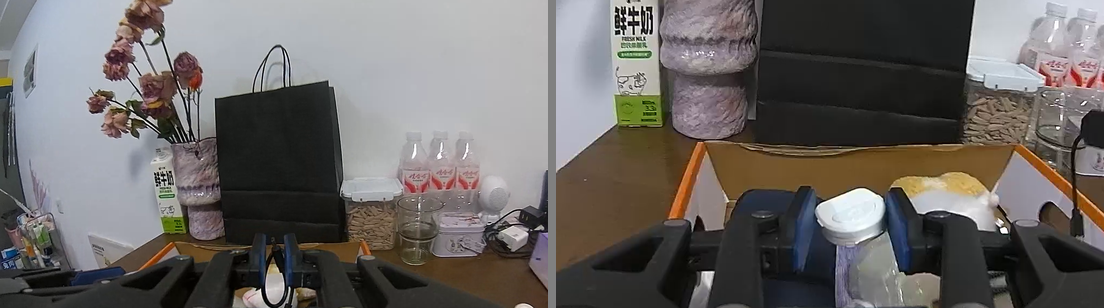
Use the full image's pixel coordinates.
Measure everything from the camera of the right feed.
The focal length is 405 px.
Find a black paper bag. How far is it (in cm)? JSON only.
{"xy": [867, 17], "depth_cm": 47.0}
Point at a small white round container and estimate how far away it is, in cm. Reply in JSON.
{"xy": [849, 213], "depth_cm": 13.3}
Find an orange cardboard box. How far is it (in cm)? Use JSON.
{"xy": [1087, 212], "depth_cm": 29.1}
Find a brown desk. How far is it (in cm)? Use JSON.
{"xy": [601, 184], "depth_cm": 37.7}
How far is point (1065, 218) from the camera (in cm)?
31.5
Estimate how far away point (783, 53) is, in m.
0.48
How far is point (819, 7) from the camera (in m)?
0.47
